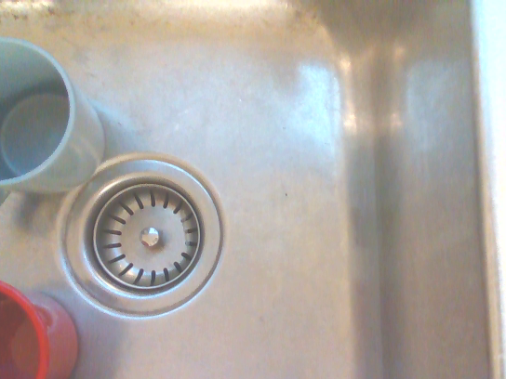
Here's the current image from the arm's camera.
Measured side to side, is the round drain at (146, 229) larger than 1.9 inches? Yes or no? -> yes
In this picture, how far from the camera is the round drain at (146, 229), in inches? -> 16.2
